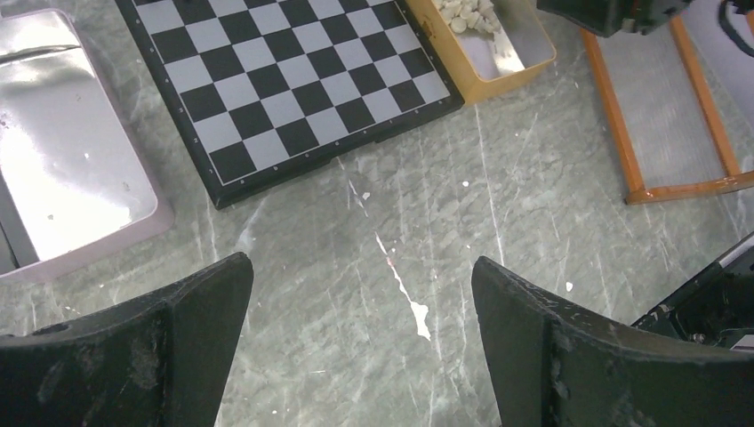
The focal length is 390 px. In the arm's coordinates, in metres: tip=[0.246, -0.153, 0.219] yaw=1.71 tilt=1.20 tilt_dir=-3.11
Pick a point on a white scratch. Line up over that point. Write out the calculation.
White scratch: pixel (475, 106)
Going straight down, the gripper lands at: (308, 300)
Gap right in the image ≈ 0.177 m
Gap up in the image ≈ 0.226 m
Image right, in the arm's axes = (cos(yaw), sin(yaw)) = (cos(1.71), sin(1.71)) = (-0.139, 0.990)
Image up, in the arm's axes = (-sin(yaw), cos(yaw)) = (-0.990, -0.139)
Move = gap right * image right + gap up * image up = 0.177 * (-0.139, 0.990) + 0.226 * (-0.990, -0.139) = (-0.248, 0.144) m
Target = tip + move = (0.246, -0.153) + (-0.248, 0.144) = (-0.002, -0.009) m
Length of the move = sqrt((-0.248)^2 + 0.144^2) = 0.287 m
Lined up to begin with (within 0.02 m)? 0.287 >= 0.02, so no
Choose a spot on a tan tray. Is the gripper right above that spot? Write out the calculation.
Tan tray: pixel (522, 27)
Going straight down, the gripper lands at: (308, 300)
Gap right in the image ≈ 0.234 m
Gap up in the image ≈ 0.330 m
Image right, in the arm's axes = (cos(yaw), sin(yaw)) = (cos(1.71), sin(1.71)) = (-0.139, 0.990)
Image up, in the arm's axes = (-sin(yaw), cos(yaw)) = (-0.990, -0.139)
Move = gap right * image right + gap up * image up = 0.234 * (-0.139, 0.990) + 0.330 * (-0.990, -0.139) = (-0.359, 0.186) m
Target = tip + move = (0.246, -0.153) + (-0.359, 0.186) = (-0.113, 0.033) m
Length of the move = sqrt((-0.359)^2 + 0.186^2) = 0.404 m
Lined up (within 0.02 m)? 0.404 >= 0.02, so no
